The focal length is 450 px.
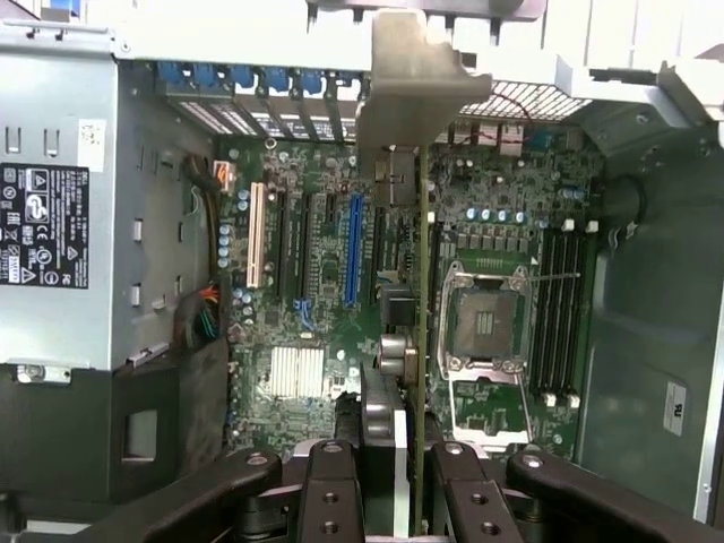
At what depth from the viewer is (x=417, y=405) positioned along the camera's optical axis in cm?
12.1

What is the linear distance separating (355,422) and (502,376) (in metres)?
0.28

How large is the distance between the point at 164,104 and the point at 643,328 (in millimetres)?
351

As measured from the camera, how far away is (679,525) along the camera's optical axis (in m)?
0.08

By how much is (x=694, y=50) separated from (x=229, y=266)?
444 mm

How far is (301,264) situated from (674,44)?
376 millimetres

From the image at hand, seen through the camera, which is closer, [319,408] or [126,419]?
[126,419]

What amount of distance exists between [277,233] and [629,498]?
320 millimetres

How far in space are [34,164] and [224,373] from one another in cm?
19.5

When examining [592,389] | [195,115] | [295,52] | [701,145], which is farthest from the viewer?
[592,389]

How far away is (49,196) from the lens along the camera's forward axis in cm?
23.1

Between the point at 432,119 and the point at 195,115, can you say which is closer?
the point at 432,119

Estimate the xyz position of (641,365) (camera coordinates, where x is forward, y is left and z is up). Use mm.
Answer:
(304, -194, -62)

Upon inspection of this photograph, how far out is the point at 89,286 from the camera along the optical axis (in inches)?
9.25

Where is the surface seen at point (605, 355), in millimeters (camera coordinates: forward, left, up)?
(355, -197, -64)

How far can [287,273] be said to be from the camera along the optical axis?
0.38 m

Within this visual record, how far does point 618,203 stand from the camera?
0.35 metres

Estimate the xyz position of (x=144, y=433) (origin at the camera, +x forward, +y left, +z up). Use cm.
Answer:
(25.8, 12.7, -9.2)

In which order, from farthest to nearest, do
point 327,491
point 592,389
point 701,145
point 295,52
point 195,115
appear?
point 592,389 > point 195,115 > point 701,145 > point 295,52 > point 327,491

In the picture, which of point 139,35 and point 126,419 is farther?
point 126,419

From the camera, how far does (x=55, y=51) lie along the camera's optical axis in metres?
0.23

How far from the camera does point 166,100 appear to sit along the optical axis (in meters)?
0.27

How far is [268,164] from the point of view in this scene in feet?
1.23
